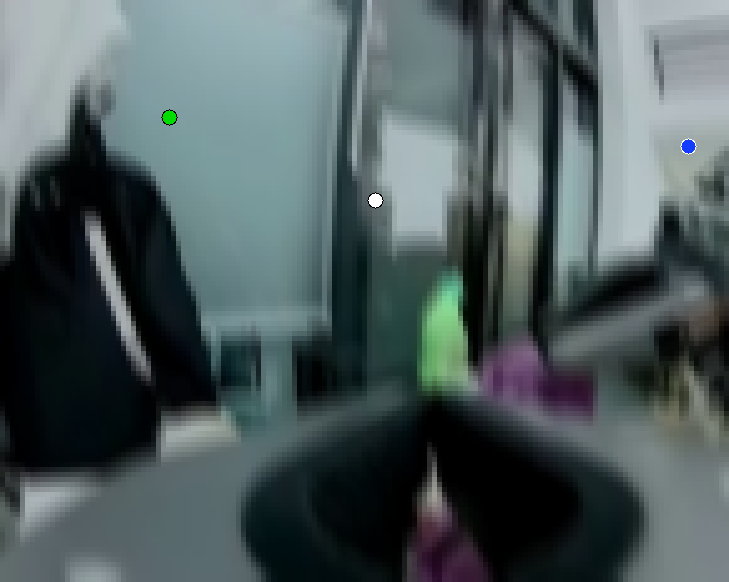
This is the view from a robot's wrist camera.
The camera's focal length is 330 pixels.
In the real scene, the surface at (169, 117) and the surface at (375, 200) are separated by 0.81 m, point to point.
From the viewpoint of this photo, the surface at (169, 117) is 0.90 m away.
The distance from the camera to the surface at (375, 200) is 1.31 m.
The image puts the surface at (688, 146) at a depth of 2.69 m.
